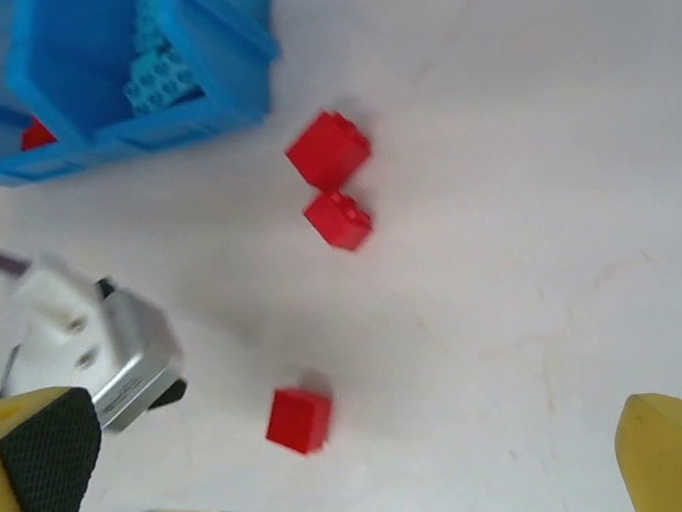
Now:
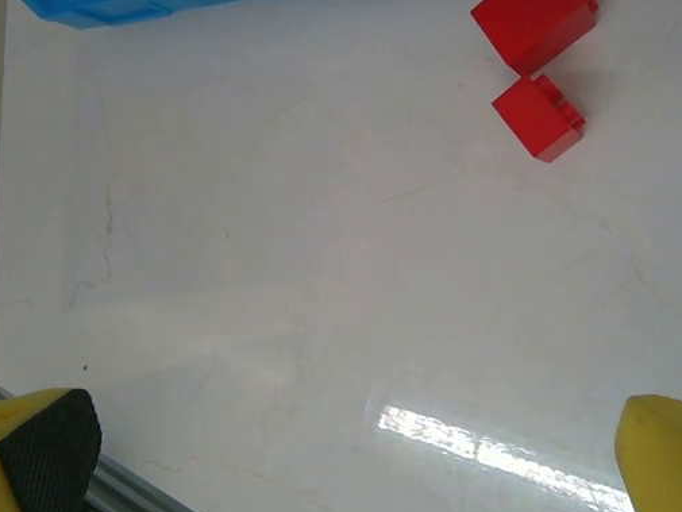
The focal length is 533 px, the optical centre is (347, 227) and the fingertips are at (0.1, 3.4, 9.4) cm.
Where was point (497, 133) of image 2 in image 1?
[312, 234]
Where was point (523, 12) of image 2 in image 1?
[312, 150]
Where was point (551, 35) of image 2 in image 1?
[333, 163]
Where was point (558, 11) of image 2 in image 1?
[335, 146]
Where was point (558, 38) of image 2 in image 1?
[340, 165]
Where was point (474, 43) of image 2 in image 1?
[291, 174]
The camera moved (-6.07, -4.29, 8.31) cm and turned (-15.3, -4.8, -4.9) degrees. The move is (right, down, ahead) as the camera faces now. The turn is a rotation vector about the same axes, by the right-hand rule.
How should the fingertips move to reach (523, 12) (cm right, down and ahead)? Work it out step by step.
Match in image 1: (312, 150)
Lens distortion: small
With the camera's turn undone = (312, 150) rotated by (15.3, 4.8, 4.9) degrees = (370, -6)
Disparity in x = 370 - 523 = -153 px
Pixels from centre = 370 - 347 = 23 px
Depth = (focal length * move right - pixels from centre * move ahead) / disparity = (533 * (-6.07) - 23 * 8.31) / (-153) = (-3235.31 - 191.13) / (-153) = -3426.44 / (-153) = 22.4 cm
Right of the camera = (x - centre x) * depth / focal length = (523 - 347) * 22.4 / 533 = 7.4 cm
Down from the camera = (y - centre y) * depth / focal length = (12 - 227) * 22.4 / 533 = -9.0 cm
Offset = (right, down, depth) - fingertips = (7.4, -9.0, 22.4) - (0.1, 3.4, 9.4) = (7.3, -12.4, 13.0) cm
Between the fingers? no
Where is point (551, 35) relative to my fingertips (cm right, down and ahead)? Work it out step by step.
Match in image 1: (333, 163)
Lens distortion: small
With the camera's turn undone = (333, 163) rotated by (15.3, 4.8, 4.9) degrees = (391, 11)
Disparity in x = 391 - 551 = -160 px
Pixels from centre = 391 - 347 = 44 px
Depth = (focal length * move right - pixels from centre * move ahead) / disparity = (533 * (-6.07) - 44 * 8.31) / (-160) = (-3235.31 - 365.64) / (-160) = -3600.95 / (-160) = 22.5 cm
Right of the camera: about 8.8 cm
Down from the camera: about -8.2 cm
Offset = (right, down, depth) - fingertips = (8.8, -8.2, 22.5) - (0.1, 3.4, 9.4) = (8.7, -11.6, 13.1) cm
Between the fingers? no
